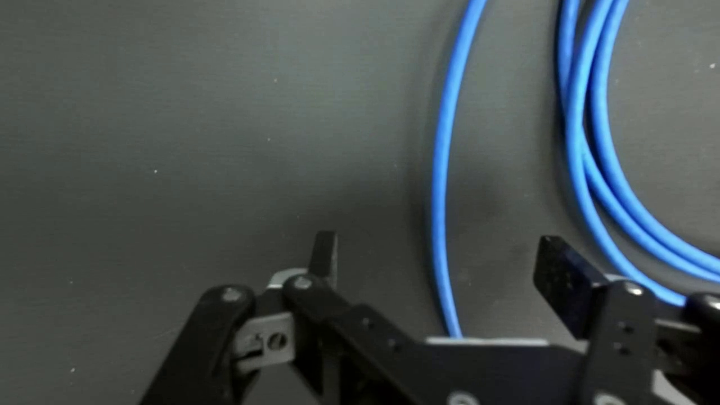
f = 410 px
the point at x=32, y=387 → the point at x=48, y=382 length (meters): 0.01
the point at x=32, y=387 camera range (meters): 0.21
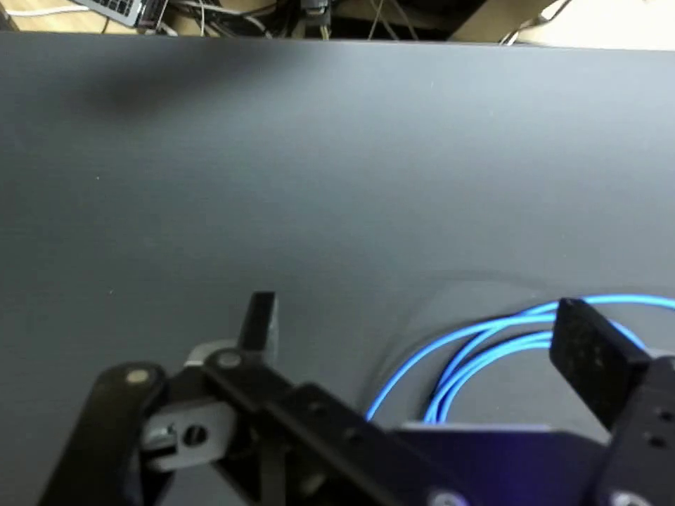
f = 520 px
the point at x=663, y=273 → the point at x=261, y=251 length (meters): 0.33
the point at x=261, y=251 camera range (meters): 0.43
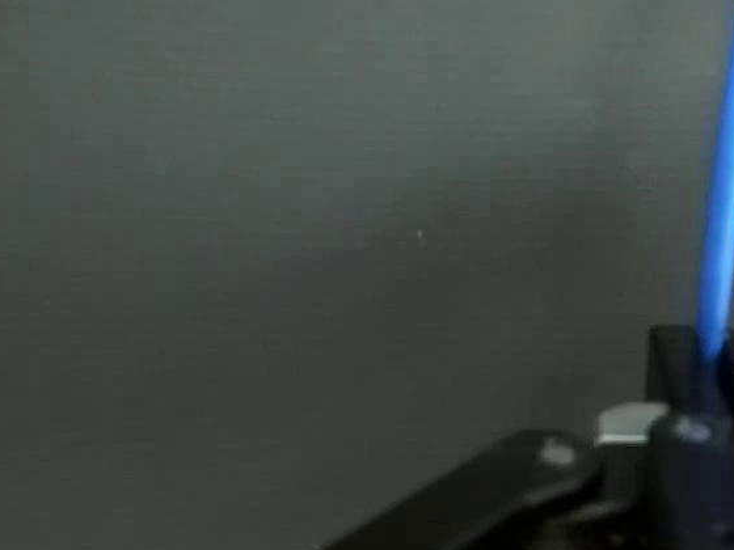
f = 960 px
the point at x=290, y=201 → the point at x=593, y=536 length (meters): 0.16
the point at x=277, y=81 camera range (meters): 0.25
